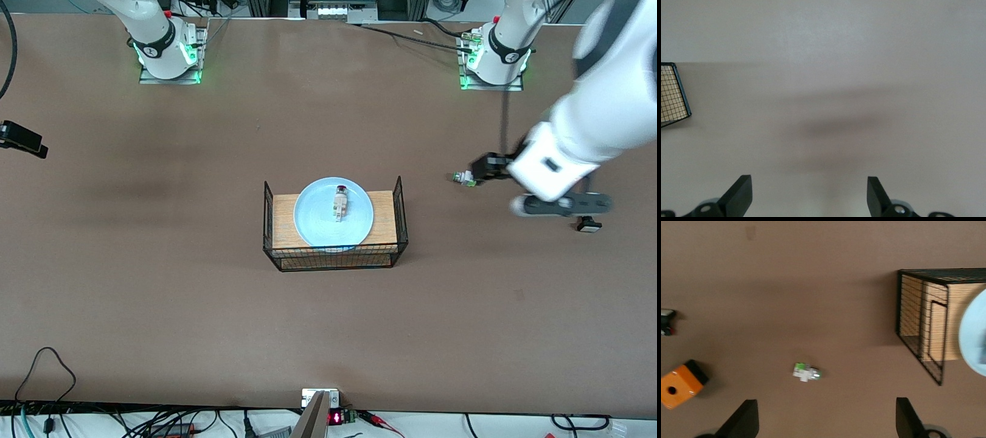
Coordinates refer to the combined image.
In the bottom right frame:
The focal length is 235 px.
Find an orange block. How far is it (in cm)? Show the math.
Location: (675, 386)
Opposite edges: (671, 371), (687, 399)
Apparent size = √((687 − 671)² + (399 − 371)²) = 32 px
Real size ≈ 7.2 cm
Distance = focal length × real size ÷ apparent size = 235 × 7.2 ÷ 32 = 52.9 cm
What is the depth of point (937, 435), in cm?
10.4
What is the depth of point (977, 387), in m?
0.63
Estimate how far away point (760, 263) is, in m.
0.52
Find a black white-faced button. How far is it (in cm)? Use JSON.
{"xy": [661, 319], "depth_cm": 51.3}
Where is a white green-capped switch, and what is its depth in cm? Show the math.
Location: (806, 372)
Opposite edges: (794, 370), (821, 375)
Apparent size = √((821 − 794)² + (375 − 370)²) = 27 px
Real size ≈ 6.8 cm
Distance = focal length × real size ÷ apparent size = 235 × 6.8 ÷ 27 = 59.2 cm
